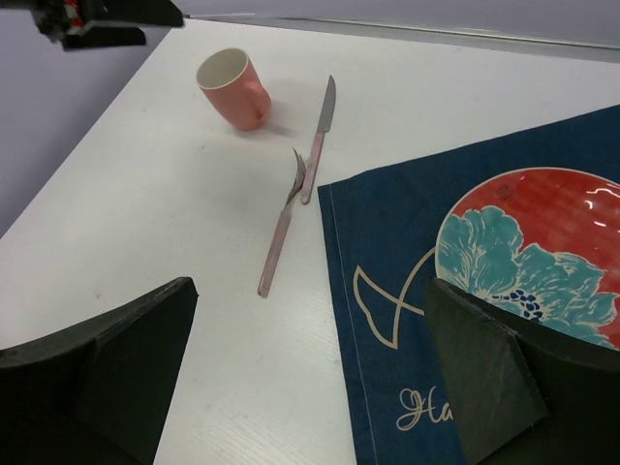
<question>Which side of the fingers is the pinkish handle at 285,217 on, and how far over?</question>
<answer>left by 3.0 cm</answer>
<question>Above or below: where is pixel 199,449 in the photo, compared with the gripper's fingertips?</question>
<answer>below</answer>
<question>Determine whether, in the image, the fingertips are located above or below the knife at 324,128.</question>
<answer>below</answer>
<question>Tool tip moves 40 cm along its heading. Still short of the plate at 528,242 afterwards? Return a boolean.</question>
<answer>false</answer>
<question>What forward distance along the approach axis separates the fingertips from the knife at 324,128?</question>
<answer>approximately 39.8 cm</answer>
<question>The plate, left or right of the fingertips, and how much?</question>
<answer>right by 22.9 cm</answer>
